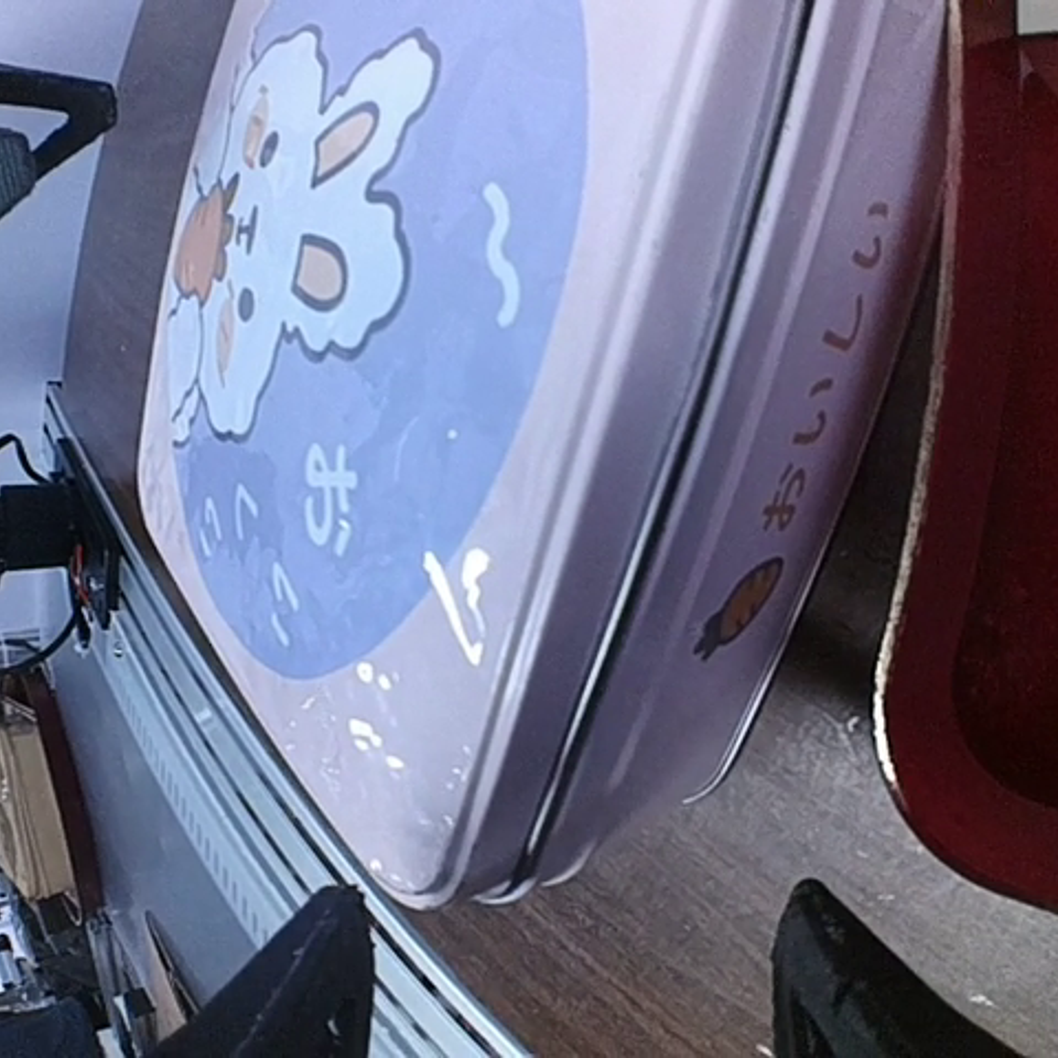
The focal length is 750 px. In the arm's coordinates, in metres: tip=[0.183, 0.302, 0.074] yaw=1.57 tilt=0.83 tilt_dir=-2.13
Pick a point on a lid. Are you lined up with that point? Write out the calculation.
Lid: pixel (455, 247)
Spot straight below the gripper: (783, 792)
Offset right in the image ≈ -0.006 m
Offset up in the image ≈ 0.089 m
Image right, in the arm's axes = (cos(yaw), sin(yaw)) = (cos(1.57), sin(1.57)) = (0.001, 1.000)
Image up, in the arm's axes = (-sin(yaw), cos(yaw)) = (-1.000, 0.001)
Move = offset right × image right + offset up × image up = -0.006 × (0.001, 1.000) + 0.089 × (-1.000, 0.001) = (-0.089, -0.006) m
Goal = tip + move = (0.183, 0.302) + (-0.089, -0.006) = (0.094, 0.296) m
Length of the move = √((-0.089)² + (-0.006)²) = 0.089 m
Lined up (within 0.02 m)? 0.089 ≥ 0.02, so no
